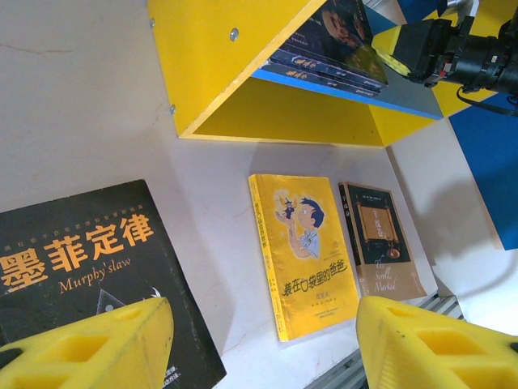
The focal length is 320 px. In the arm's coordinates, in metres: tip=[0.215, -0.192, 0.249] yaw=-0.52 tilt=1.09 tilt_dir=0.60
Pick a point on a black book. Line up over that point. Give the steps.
Black book: pixel (90, 252)
Spot straight below the gripper: (81, 341)
Offset right in the image: about -0.014 m, ignoring height (the point only appears right of the landing spot because of the viewpoint)
Offset up in the image: about 0.068 m
Image right, in the arm's axes = (cos(yaw), sin(yaw)) = (cos(-0.52), sin(-0.52)) = (0.868, -0.497)
Image up, in the arm's axes = (-sin(yaw), cos(yaw)) = (0.497, 0.868)
Move = offset right * image right + offset up * image up = -0.014 * (0.868, -0.497) + 0.068 * (0.497, 0.868) = (0.022, 0.066) m
Goal = tip + move = (0.215, -0.192) + (0.022, 0.066) = (0.237, -0.126) m
Distance to move = sqrt(0.022^2 + 0.066^2) = 0.070 m
Lined up before moving (within 0.02 m)? 0.070 >= 0.02, so no
